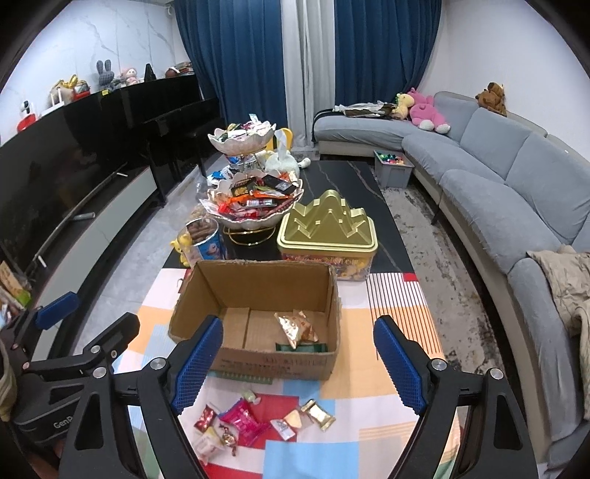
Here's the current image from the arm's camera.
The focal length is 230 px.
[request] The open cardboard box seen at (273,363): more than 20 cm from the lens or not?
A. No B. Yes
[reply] B. Yes
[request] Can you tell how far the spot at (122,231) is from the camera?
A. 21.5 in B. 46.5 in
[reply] B. 46.5 in
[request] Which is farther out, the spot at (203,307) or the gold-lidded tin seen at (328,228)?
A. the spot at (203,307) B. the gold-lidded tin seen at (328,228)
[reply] B. the gold-lidded tin seen at (328,228)
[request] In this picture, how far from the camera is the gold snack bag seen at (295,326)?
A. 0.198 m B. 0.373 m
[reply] B. 0.373 m
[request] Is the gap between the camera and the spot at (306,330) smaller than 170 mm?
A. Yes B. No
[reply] B. No
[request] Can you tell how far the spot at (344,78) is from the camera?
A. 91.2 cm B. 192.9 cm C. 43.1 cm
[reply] B. 192.9 cm
